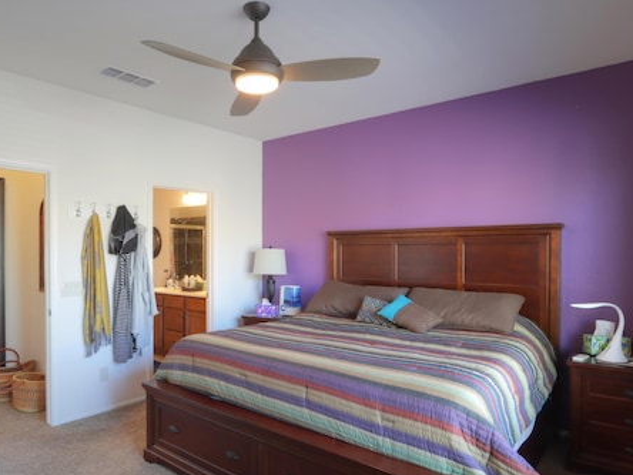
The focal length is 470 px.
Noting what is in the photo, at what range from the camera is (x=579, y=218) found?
141 inches

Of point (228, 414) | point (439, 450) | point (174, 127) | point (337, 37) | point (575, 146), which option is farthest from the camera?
point (174, 127)

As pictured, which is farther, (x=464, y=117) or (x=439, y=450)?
(x=464, y=117)

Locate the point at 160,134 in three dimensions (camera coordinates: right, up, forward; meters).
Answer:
(-1.46, 0.95, 4.29)

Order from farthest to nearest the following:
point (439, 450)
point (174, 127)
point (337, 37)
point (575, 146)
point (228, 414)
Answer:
point (174, 127) → point (575, 146) → point (337, 37) → point (228, 414) → point (439, 450)

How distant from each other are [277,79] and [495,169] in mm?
2316

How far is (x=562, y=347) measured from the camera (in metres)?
3.60

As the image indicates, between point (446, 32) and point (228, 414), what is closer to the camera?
point (228, 414)

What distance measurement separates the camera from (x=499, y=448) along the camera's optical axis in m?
1.84

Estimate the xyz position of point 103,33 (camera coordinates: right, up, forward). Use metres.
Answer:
(-1.27, 1.21, 2.73)

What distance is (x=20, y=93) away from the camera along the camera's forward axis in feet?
10.9

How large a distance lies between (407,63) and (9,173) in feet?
12.7

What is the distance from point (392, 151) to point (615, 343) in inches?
92.2

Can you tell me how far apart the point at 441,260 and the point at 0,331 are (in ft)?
13.9

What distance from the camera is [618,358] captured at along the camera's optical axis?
118 inches

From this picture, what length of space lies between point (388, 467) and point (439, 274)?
242 centimetres

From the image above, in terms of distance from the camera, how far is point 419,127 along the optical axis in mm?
4312

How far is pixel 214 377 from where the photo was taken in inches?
104

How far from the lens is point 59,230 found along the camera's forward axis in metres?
3.57

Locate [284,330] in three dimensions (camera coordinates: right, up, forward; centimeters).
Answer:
(-24, -67, 332)

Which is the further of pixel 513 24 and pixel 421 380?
pixel 513 24

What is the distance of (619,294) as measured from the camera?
134 inches

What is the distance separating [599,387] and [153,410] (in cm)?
276
